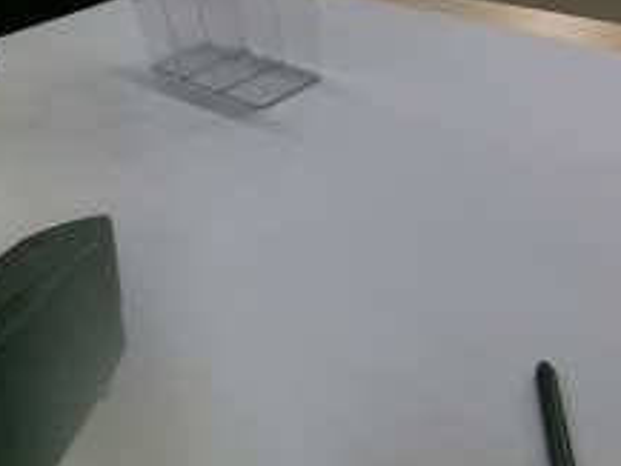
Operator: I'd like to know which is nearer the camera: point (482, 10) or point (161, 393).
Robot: point (161, 393)
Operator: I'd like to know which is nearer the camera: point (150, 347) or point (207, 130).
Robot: point (150, 347)
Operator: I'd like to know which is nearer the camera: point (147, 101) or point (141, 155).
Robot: point (141, 155)
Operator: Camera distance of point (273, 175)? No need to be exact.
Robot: 33 cm
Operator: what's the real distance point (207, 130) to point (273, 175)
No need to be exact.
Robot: 7 cm
